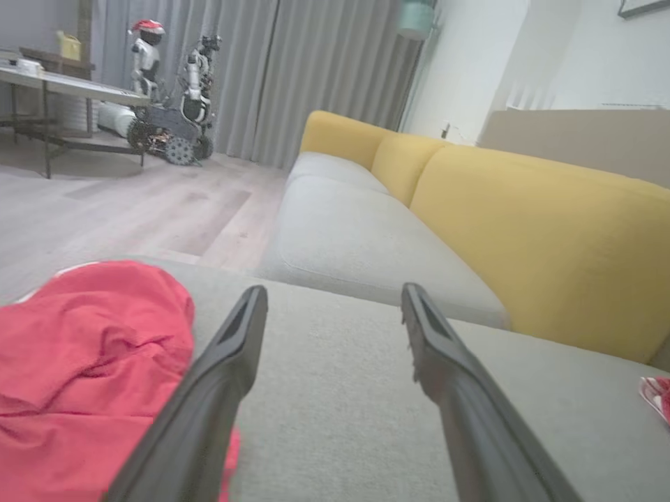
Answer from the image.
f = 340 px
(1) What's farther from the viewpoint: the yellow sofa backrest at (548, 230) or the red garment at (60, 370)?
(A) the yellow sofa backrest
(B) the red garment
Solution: (A) the yellow sofa backrest
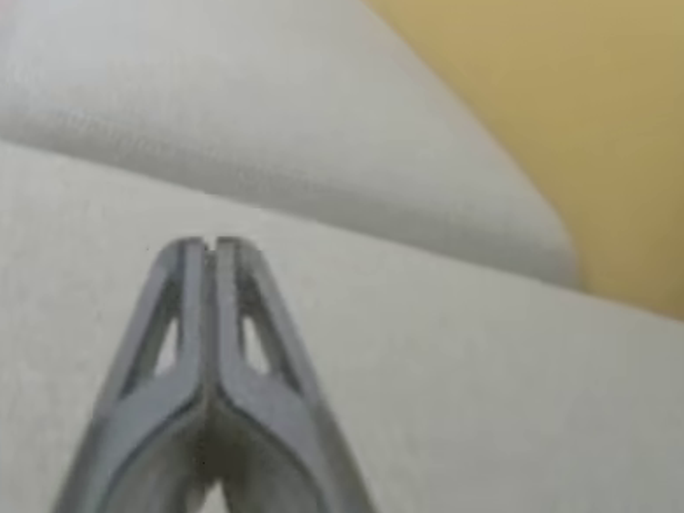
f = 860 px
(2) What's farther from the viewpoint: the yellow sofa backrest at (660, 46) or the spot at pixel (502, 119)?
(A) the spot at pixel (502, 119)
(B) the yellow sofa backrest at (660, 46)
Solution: (A) the spot at pixel (502, 119)
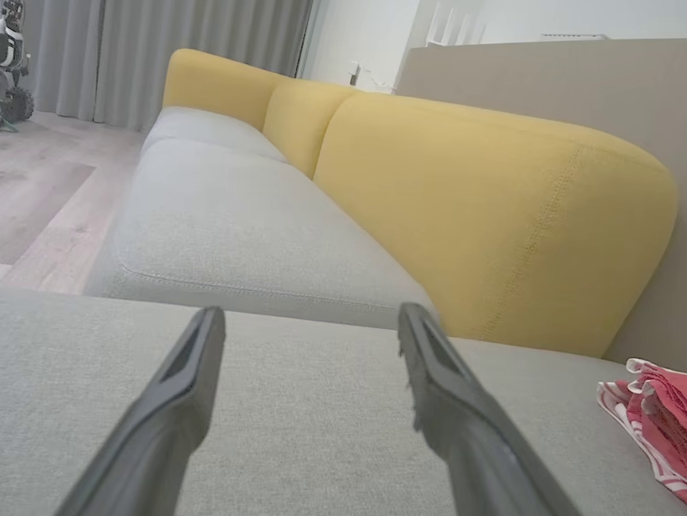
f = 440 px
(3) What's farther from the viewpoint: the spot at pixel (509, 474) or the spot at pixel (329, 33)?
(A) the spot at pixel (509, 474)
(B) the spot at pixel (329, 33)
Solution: (B) the spot at pixel (329, 33)
